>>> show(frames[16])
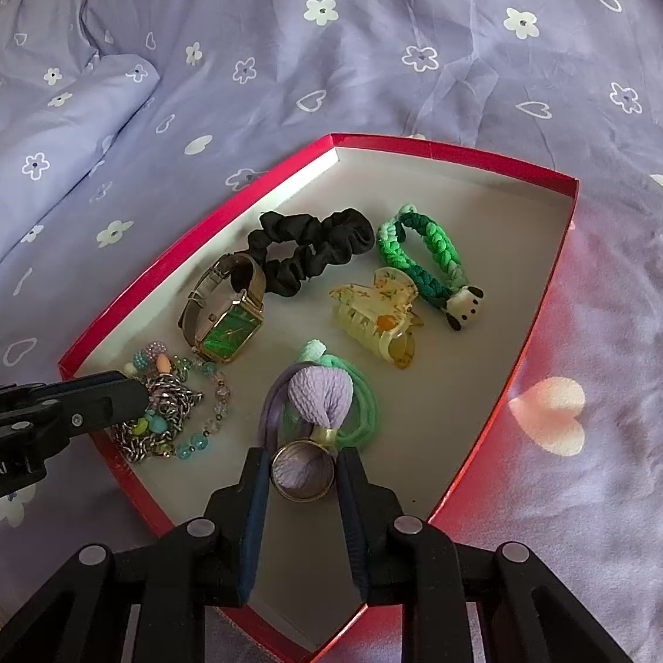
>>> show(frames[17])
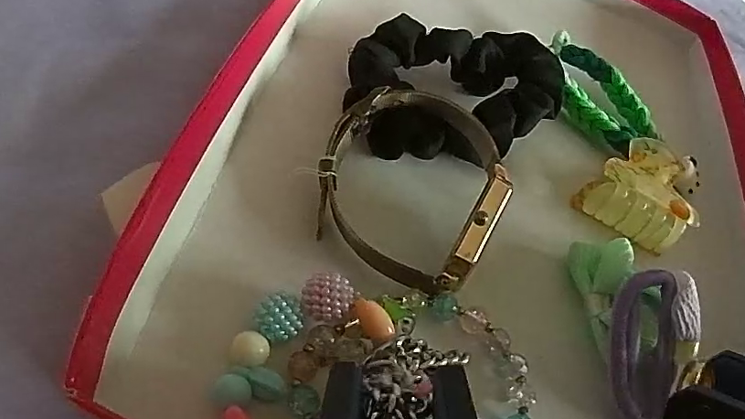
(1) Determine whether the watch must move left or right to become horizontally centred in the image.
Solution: Left
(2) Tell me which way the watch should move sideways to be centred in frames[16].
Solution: Right
